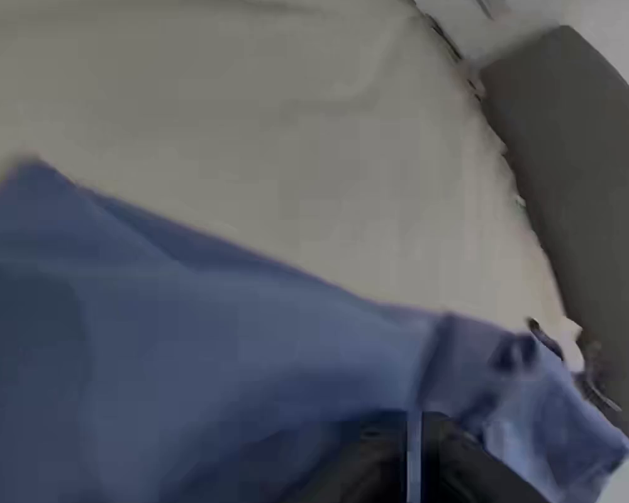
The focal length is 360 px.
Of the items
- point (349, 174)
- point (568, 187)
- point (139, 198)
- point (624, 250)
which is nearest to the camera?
point (139, 198)

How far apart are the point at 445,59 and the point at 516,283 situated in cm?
74.8

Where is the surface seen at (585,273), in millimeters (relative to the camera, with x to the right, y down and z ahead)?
(651, 53, 694)

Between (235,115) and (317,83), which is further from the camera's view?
(317,83)

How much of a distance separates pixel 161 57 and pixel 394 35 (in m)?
0.482

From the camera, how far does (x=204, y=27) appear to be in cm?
17.1

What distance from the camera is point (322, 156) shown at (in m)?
0.209

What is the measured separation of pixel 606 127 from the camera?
0.753 metres

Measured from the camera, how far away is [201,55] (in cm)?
16.2

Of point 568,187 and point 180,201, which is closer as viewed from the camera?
point 180,201

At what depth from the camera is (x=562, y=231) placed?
30.66 inches

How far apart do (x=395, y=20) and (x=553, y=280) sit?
2.302 feet

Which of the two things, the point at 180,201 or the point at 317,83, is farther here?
the point at 317,83

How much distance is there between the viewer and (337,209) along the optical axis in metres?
0.201

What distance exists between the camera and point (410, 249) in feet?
0.818

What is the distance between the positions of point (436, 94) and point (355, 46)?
0.268 m

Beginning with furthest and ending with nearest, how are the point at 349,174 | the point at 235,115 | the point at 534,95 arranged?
1. the point at 534,95
2. the point at 349,174
3. the point at 235,115

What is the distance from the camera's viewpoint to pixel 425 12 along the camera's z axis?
1.121m

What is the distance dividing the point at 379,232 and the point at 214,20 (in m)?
0.167

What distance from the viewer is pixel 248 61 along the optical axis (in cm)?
19.0

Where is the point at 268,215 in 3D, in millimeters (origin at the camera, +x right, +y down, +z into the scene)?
(-20, -16, 159)

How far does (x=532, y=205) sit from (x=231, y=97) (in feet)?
3.158

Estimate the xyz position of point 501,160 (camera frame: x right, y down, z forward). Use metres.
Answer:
(0.498, -0.259, 0.861)
